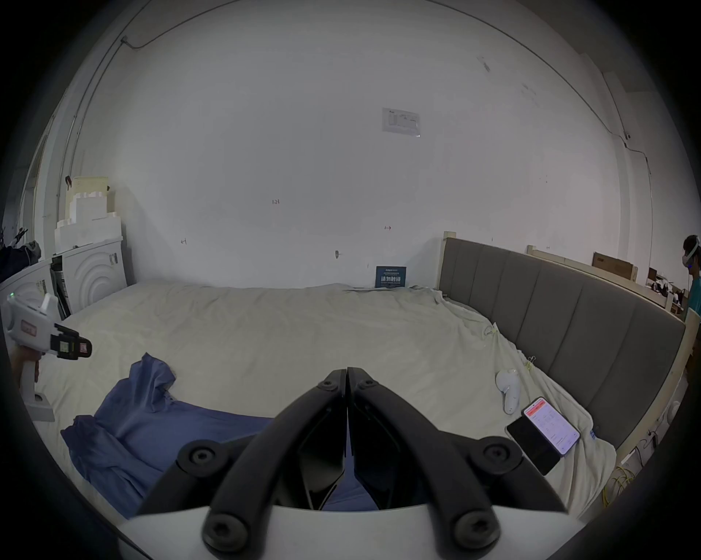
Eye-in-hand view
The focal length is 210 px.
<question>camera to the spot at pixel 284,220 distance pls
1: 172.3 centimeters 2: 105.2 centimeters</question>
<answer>2</answer>
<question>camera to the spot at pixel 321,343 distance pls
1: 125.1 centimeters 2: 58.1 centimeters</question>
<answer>2</answer>
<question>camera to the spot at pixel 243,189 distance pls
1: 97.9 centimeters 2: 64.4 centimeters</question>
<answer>1</answer>
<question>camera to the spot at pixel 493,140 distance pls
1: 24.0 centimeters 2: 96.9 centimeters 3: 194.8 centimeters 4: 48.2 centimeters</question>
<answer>2</answer>
